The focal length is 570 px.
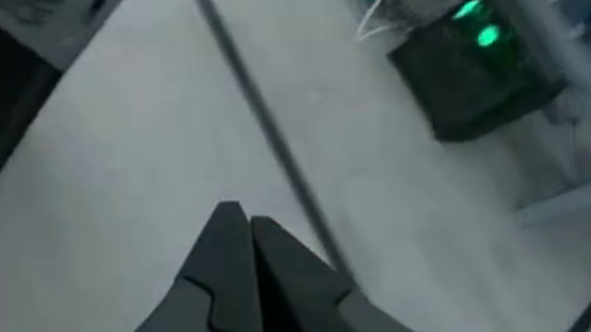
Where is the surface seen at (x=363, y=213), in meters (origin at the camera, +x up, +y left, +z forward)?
(-0.165, -0.225, 2.069)

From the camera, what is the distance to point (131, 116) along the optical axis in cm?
159.7

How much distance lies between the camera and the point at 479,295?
2.294 m

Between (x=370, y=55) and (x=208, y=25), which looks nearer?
(x=208, y=25)

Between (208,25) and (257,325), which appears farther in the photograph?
(208,25)

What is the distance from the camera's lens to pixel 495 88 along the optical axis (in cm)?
235.8

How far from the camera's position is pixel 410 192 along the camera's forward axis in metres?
2.313

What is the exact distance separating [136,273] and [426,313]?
1089 millimetres

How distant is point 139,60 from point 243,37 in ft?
1.622

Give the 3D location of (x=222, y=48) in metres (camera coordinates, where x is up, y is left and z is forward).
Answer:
(0.419, 0.264, 1.999)

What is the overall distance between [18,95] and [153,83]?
0.870 meters

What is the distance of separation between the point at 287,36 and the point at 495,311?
1320mm

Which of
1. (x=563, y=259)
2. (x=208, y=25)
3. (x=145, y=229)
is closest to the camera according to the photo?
(x=145, y=229)

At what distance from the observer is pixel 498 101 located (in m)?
2.355

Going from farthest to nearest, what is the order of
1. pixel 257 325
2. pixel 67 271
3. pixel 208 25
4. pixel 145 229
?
pixel 208 25
pixel 145 229
pixel 67 271
pixel 257 325

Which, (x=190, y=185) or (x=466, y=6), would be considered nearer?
(x=190, y=185)

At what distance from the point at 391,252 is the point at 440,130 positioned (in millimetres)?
693

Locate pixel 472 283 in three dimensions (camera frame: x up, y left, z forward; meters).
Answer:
(-0.444, -0.652, 2.304)

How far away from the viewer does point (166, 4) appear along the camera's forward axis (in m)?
1.907

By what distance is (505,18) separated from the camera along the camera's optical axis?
2306 millimetres

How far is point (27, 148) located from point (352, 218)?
1.116 meters

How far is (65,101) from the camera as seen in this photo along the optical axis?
1.474 meters

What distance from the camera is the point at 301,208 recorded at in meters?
1.892
